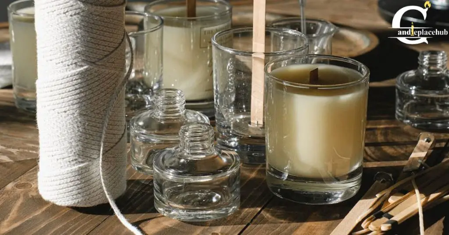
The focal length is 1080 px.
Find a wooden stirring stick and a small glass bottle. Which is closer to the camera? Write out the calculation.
Wooden stirring stick: at (415, 161), depth: about 87.9 cm
Small glass bottle: at (196, 177), depth: about 78.8 cm
Compare the depths: 78.8 < 87.9
Closer: small glass bottle
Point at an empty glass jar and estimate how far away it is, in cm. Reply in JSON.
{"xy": [240, 85], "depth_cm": 87.7}
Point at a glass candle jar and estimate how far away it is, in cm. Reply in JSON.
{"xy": [315, 127], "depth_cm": 79.3}
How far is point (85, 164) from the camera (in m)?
0.794
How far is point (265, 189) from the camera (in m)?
0.848
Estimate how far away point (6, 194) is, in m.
0.832
